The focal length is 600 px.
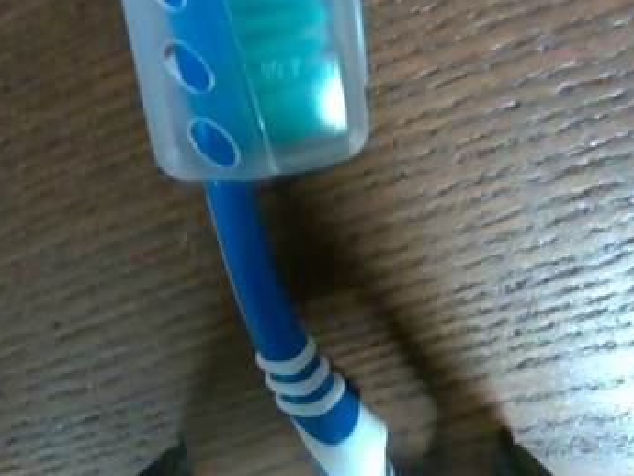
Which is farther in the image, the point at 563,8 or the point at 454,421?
the point at 454,421

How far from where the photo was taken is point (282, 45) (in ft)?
0.215

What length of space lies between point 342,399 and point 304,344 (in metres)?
0.010

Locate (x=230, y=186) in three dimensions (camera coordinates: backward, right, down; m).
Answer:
(-0.074, -0.011, -0.006)

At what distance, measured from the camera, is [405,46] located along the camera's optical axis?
0.075 m

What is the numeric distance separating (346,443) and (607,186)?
51mm

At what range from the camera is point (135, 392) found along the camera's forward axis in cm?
9.3

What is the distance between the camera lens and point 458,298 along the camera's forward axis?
8.6 cm

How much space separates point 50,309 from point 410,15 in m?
0.065

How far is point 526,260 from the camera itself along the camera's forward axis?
0.274 feet

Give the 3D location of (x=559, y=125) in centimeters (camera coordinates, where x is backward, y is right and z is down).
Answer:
(-7.7, 3.2, -1.5)

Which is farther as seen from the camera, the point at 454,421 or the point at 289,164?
the point at 454,421

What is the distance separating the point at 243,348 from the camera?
3.54 inches

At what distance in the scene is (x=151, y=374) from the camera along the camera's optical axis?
0.302ft

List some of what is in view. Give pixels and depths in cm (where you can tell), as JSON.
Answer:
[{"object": "clear cap", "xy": [237, 43]}, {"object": "handle", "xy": [280, 329], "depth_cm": 7.9}]

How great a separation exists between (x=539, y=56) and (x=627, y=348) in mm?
46

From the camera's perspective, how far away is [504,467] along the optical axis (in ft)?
0.268
